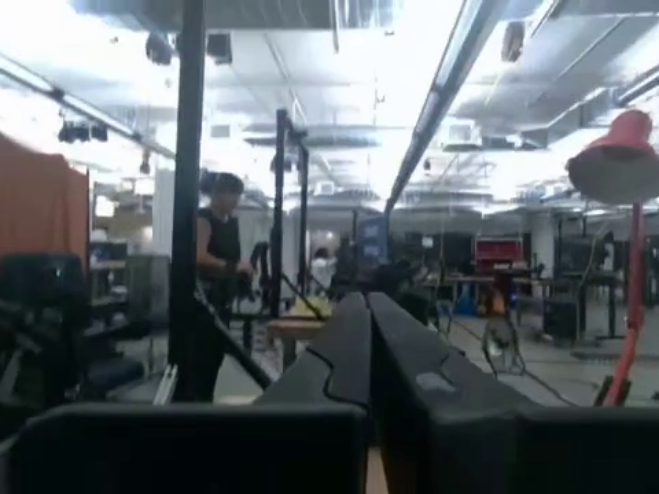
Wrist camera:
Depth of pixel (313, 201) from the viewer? 4.98 metres
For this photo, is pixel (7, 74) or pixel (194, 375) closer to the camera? pixel (194, 375)
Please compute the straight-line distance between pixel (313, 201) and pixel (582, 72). 2.86 metres
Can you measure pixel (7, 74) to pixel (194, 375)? 4.15 metres
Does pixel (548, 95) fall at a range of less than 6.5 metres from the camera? yes
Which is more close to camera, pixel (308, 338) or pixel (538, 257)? pixel (308, 338)
